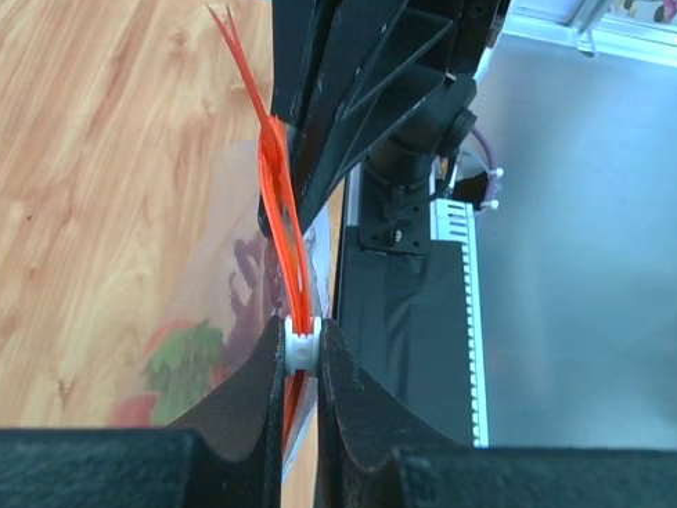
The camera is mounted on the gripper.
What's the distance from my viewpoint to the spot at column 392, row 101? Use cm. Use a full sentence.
Along the camera's viewing axis, the spot at column 392, row 101 is 17.2 centimetres out.
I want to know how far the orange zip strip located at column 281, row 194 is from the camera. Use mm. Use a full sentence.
The orange zip strip located at column 281, row 194 appears at a camera distance of 143 millimetres.
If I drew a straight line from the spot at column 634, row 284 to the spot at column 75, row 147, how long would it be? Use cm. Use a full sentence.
The segment joining the spot at column 634, row 284 and the spot at column 75, row 147 has a length of 56.9 centimetres.
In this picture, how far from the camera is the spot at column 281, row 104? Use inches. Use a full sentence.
The depth of the spot at column 281, row 104 is 5.4 inches.
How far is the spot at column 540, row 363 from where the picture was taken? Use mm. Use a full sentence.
The spot at column 540, row 363 is at a depth of 492 millimetres.
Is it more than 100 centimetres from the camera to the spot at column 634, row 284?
no
